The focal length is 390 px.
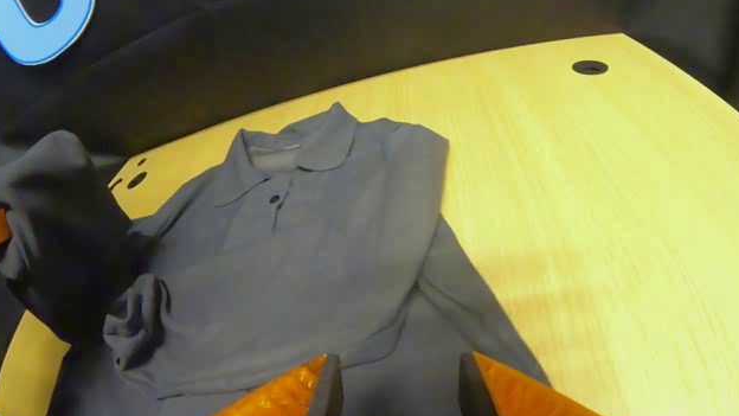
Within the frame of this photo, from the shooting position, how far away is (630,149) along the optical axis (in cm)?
31.1

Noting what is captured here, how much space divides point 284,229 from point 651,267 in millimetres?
344

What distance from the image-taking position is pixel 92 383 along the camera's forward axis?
295 millimetres

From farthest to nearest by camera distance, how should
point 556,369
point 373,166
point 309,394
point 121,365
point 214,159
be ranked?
point 214,159
point 373,166
point 121,365
point 556,369
point 309,394

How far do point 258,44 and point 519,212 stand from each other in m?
0.49

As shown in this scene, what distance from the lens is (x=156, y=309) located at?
0.34m

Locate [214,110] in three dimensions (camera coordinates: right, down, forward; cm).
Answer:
(-30.2, -21.1, 67.4)

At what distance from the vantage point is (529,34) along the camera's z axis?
0.53m

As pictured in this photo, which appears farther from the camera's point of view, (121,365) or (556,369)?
(121,365)

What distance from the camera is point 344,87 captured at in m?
0.64

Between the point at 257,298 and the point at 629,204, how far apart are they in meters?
0.34

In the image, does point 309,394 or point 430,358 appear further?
point 430,358

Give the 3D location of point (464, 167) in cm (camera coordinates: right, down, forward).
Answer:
(9.7, -4.7, 37.8)

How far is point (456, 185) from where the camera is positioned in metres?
0.36

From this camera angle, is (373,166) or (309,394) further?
(373,166)

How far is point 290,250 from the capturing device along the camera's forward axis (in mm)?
360

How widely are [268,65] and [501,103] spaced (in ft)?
1.27

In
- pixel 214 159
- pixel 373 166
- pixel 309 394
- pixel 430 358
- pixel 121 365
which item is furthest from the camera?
pixel 214 159

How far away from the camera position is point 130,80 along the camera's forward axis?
56.9 cm

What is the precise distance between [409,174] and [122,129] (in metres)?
0.69

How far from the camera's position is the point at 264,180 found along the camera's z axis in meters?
0.49

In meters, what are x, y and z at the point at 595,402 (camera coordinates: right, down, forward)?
(0.133, 0.134, 0.170)

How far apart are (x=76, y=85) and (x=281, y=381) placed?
0.76 meters
